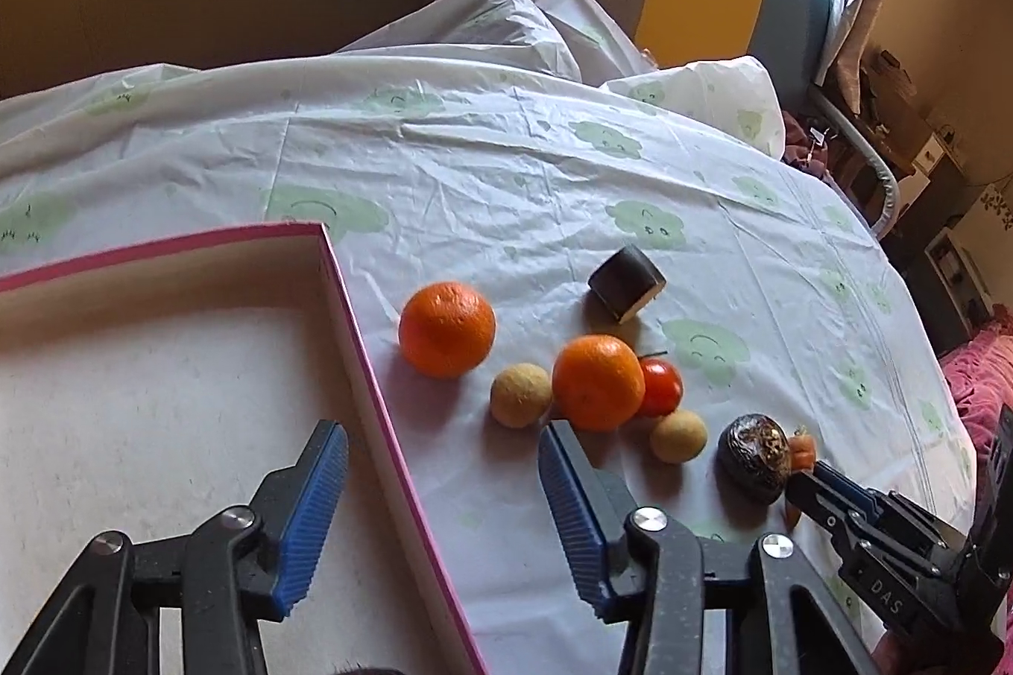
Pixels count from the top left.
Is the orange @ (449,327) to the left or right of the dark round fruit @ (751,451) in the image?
left
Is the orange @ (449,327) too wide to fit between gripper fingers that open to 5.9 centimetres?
No.
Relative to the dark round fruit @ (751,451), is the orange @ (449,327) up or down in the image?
up
